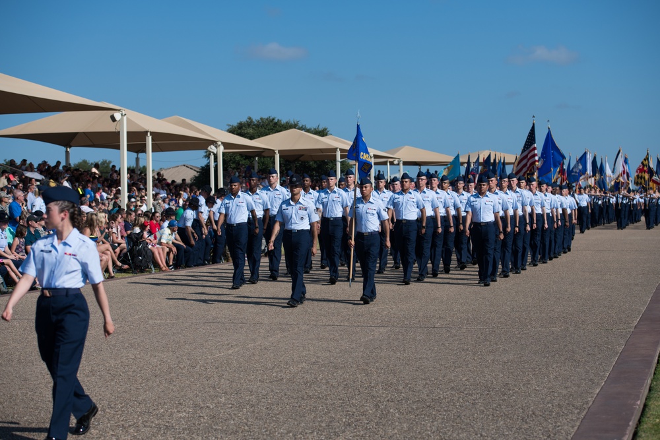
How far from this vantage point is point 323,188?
18875 mm

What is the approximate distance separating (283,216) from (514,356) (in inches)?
208

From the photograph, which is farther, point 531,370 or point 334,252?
point 334,252

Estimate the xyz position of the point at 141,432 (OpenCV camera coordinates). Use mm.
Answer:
(-1247, 1406, 5141)

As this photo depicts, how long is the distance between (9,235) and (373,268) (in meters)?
6.93

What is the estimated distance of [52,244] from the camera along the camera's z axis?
5.05m

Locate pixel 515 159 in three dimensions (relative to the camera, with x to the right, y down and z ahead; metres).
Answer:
(10.43, -3.42, 43.78)

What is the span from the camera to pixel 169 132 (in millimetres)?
21031

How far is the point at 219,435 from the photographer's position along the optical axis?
16.6 ft

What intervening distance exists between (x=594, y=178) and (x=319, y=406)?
118 ft

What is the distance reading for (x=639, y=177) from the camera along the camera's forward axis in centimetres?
4122

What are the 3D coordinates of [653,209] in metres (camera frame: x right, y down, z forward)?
(15.53, -0.51, 37.28)

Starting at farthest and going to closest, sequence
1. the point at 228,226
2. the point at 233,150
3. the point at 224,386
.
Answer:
the point at 233,150 → the point at 228,226 → the point at 224,386

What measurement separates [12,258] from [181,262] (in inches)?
196

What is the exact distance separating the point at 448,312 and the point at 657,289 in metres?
4.08

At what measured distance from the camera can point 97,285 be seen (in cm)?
512

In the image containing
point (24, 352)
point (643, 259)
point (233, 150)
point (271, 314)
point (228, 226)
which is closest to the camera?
point (24, 352)

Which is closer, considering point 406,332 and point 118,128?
point 406,332

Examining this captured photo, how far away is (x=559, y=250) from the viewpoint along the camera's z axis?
19.7 metres

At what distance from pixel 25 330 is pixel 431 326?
187 inches

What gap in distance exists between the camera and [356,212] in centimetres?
1166

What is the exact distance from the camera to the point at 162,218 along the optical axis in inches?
705

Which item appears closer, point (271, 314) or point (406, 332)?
point (406, 332)
